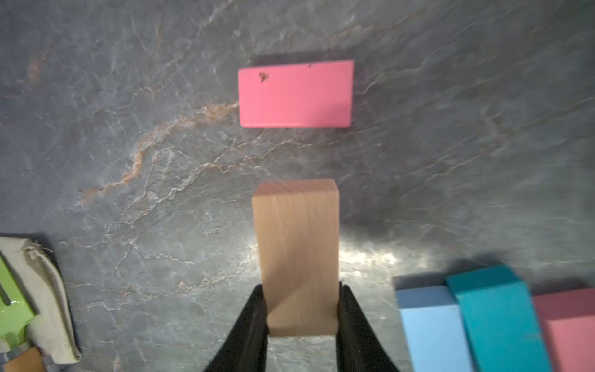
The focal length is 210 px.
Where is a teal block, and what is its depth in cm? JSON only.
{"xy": [495, 315], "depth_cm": 10.5}
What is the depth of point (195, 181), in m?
0.15
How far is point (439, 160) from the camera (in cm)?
11.0
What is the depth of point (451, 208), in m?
0.11
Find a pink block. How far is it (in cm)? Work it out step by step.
Location: (296, 94)
Edges: (238, 93), (352, 93)
Span in the image = 352 - 238 = 114 px
True span: about 6.0 cm
Depth = focal length * true span / span in the image = 210 * 6.0 / 114 = 11.1 cm
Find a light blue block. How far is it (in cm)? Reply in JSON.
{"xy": [428, 325], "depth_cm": 11.4}
